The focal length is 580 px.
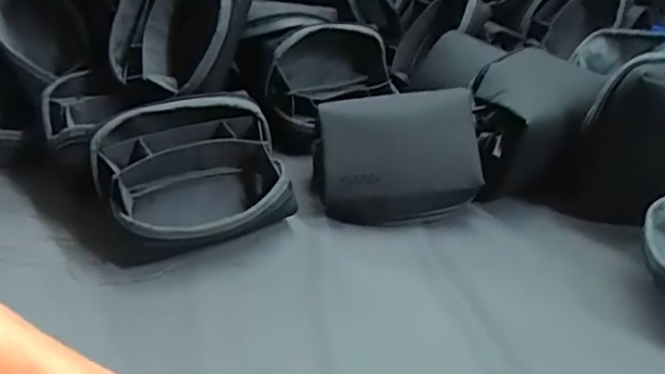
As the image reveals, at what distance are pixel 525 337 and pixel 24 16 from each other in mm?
755

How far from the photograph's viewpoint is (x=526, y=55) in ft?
2.057

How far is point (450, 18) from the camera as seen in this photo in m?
0.880

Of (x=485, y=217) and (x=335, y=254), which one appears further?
(x=485, y=217)

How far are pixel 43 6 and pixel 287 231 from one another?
500mm

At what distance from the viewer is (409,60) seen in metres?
0.919

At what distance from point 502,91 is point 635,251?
20.0cm

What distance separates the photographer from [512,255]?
0.528m

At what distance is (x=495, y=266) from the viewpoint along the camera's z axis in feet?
1.672

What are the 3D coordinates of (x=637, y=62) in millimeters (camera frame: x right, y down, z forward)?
(269, -110, 513)

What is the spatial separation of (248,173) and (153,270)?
5.44 inches

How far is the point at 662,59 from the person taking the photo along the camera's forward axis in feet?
1.665

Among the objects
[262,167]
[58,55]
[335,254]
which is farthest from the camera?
[58,55]

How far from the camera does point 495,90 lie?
614 mm

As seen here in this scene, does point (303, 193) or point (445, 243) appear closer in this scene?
point (445, 243)

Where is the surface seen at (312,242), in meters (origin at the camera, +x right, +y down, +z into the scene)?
(-0.018, 0.051, 0.541)

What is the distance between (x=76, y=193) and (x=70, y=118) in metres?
0.086

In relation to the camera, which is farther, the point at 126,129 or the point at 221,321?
the point at 126,129

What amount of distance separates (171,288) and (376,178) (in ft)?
0.700

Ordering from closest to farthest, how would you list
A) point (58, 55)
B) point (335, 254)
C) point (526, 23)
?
point (335, 254) → point (58, 55) → point (526, 23)

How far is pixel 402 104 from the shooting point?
579mm

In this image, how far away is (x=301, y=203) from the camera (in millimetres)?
631

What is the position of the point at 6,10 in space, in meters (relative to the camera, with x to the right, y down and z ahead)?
(-0.439, -0.238, 0.786)
